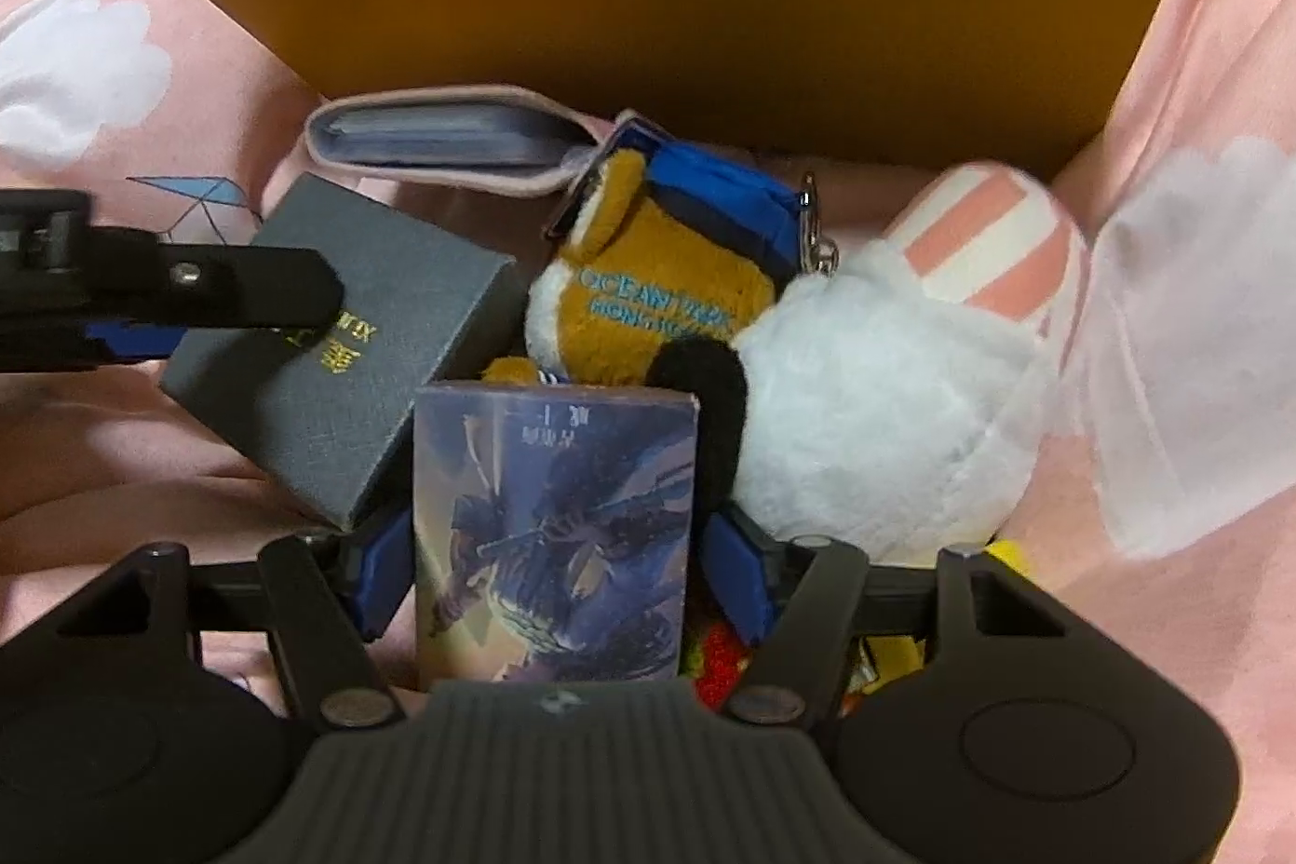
Question: If the image were rotated 90 degrees clockwise, would the pink card wallet be below or above the brown plush seen at column 651, row 270?
A) below
B) above
Answer: B

Question: A vertical partition drawn in the image halfway between the white plush seen at column 883, row 419 and the pink card wallet splits the picture in two. Which part holds the white plush seen at column 883, row 419: left or right?
A) right
B) left
Answer: A

Question: From the camera's view, which side of the brown plush seen at column 651, row 270 faces away from the white plush seen at column 883, row 419, right or left, so a sideways reach there won't hit the white plush seen at column 883, row 419?
A) right
B) left
Answer: B

Question: In a coordinate system for this image where y increases upward, would the pink card wallet get a higher y value than the white plush seen at column 883, row 419?
A) no
B) yes
Answer: B

